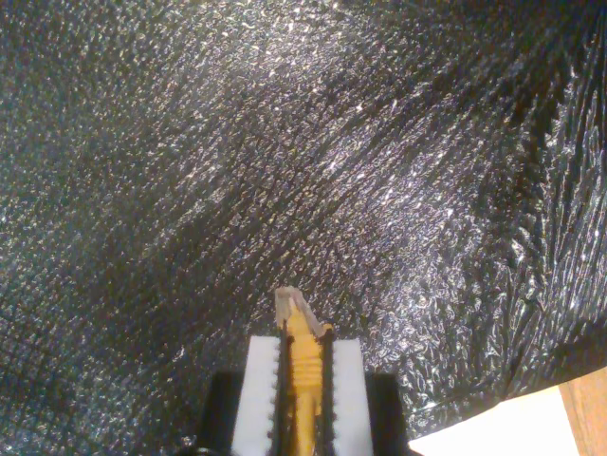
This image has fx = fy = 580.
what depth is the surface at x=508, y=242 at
approx. 32.6 centimeters

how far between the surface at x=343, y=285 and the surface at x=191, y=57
approx. 15.2 centimeters

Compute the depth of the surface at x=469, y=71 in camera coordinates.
approx. 32.4 centimeters

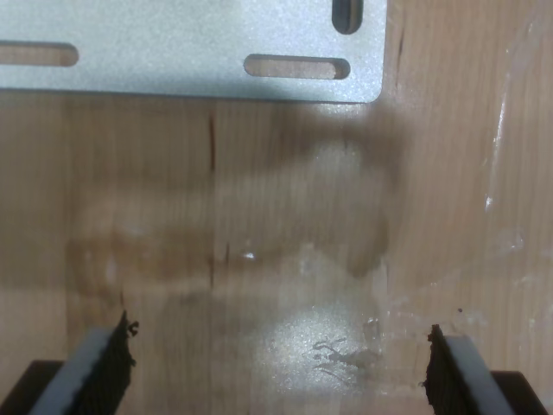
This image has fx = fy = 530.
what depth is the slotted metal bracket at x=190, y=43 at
approx. 15.5 centimeters

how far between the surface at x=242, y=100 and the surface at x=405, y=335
approx. 9.9 centimeters

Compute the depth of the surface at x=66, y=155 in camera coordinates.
approx. 16.0 centimeters

